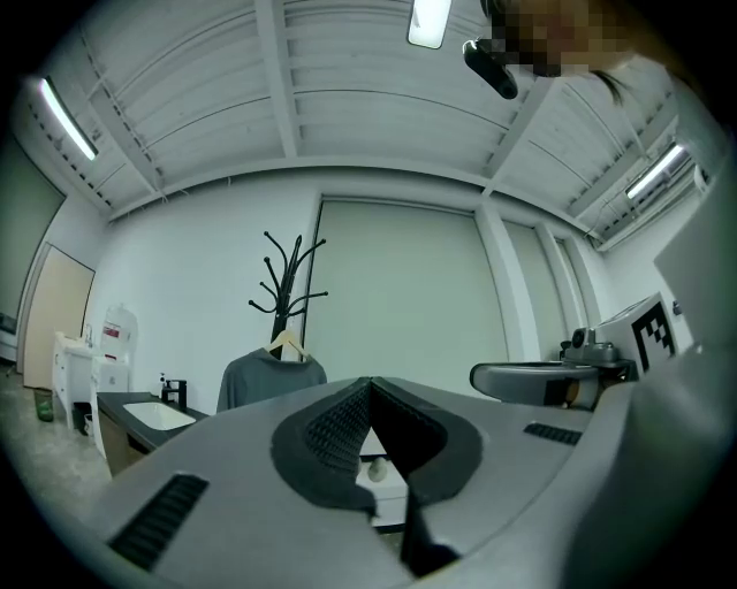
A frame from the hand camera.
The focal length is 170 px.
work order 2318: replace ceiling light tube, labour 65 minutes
Of the two, the spot at (309,361) and the spot at (332,209), which one is farther back? spot at (332,209)
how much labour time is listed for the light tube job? the labour time listed is 65 minutes.
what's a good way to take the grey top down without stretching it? lift it off by its hanger rather than tugging on the fabric.
Please report the distance between the lens and the rack @ (288,276). I need it in cm. Number only. 75
From where this photo was taken, how far away is the spot at (235,180) (cm)? Number only. 140
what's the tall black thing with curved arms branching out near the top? it's a coat stand.
please estimate depth for the spot at (441,242)
I need it in cm. Number only. 150
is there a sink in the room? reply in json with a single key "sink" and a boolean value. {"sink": true}
